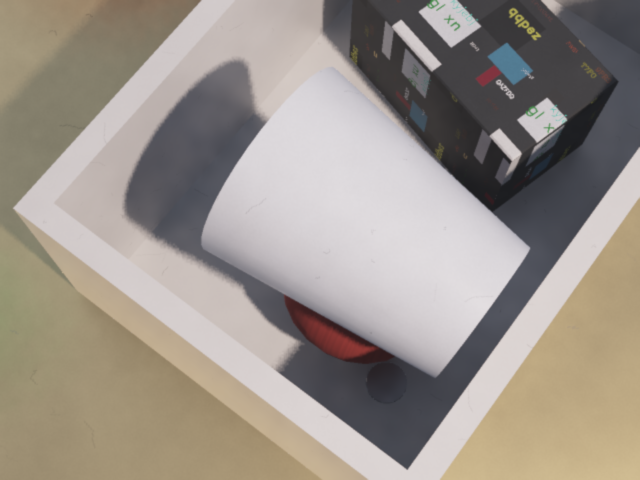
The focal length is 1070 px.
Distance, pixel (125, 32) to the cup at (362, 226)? Pixel (125, 32) and the cup at (362, 226) sit about 264 millimeters from each other.
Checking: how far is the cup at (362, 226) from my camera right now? The cup at (362, 226) sits 388 millimeters from the camera.
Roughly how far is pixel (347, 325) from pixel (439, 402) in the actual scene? The real-world distance between pixel (347, 325) and pixel (439, 402) is approximately 130 millimeters.
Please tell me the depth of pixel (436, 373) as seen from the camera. Pixel (436, 373) sits 408 millimeters from the camera.
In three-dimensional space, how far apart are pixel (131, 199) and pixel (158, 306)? The estimated distance from pixel (158, 306) to pixel (131, 199) is 98 millimeters.
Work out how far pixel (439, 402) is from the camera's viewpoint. The distance from the camera to pixel (439, 402) is 525 millimeters.
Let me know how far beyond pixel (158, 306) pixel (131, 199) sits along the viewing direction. The depth offset of pixel (131, 199) relative to pixel (158, 306) is 83 millimeters.
